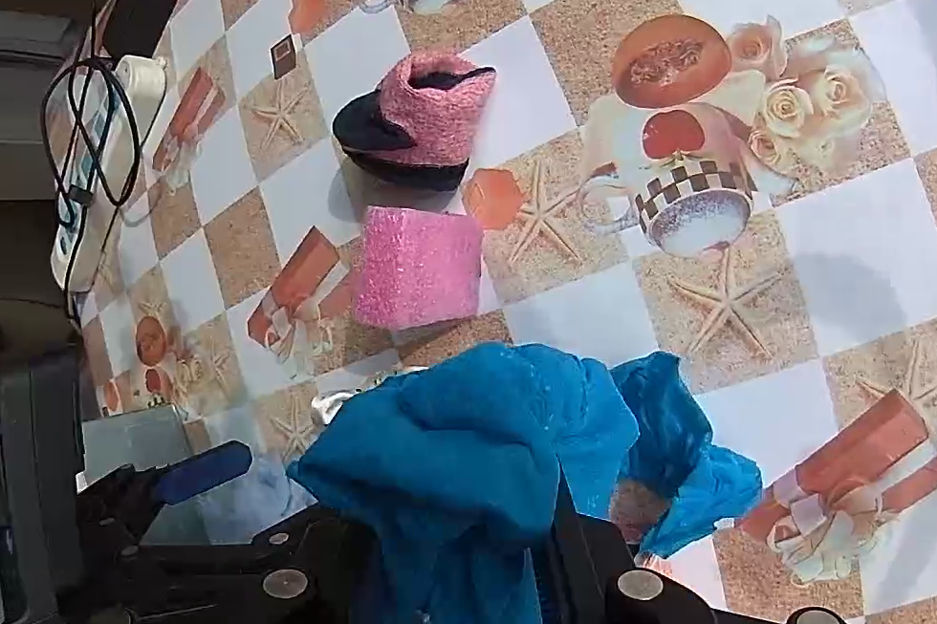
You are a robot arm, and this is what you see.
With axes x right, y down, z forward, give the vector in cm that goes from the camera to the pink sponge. (-1.8, -2.5, 22.9)
